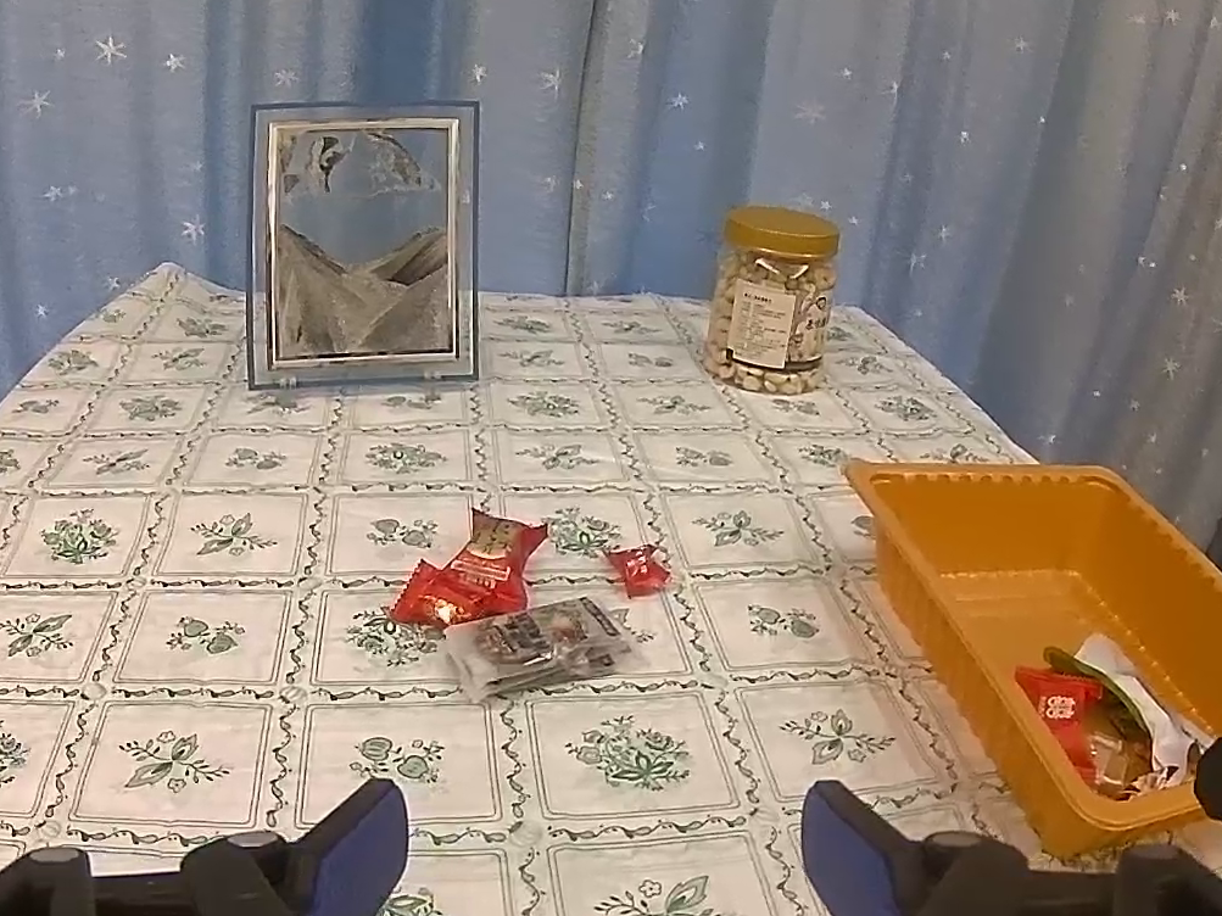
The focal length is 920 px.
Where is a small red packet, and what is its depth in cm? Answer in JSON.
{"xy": [641, 571], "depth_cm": 49.0}
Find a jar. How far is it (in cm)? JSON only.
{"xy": [776, 258], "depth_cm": 67.5}
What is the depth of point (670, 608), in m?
0.485
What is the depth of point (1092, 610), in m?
0.520
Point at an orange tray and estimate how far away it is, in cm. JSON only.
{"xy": [999, 567], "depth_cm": 54.0}
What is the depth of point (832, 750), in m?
0.406
